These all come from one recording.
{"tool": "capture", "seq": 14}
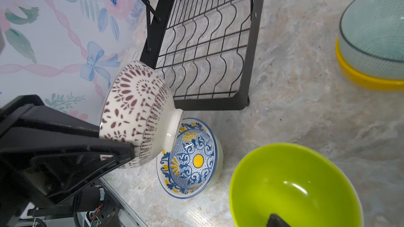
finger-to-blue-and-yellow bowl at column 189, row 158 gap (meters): 0.21
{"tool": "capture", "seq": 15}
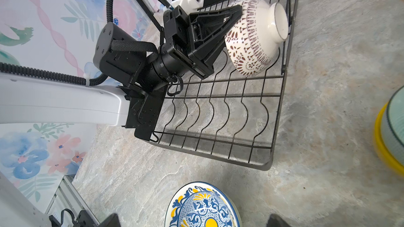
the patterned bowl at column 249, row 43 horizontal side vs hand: right
